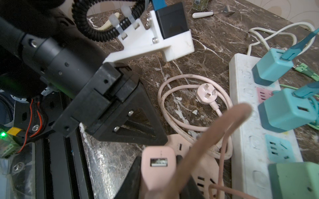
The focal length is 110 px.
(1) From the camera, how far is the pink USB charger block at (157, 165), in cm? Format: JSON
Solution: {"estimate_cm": 6.9}
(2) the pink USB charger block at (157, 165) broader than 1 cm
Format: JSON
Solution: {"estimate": true}
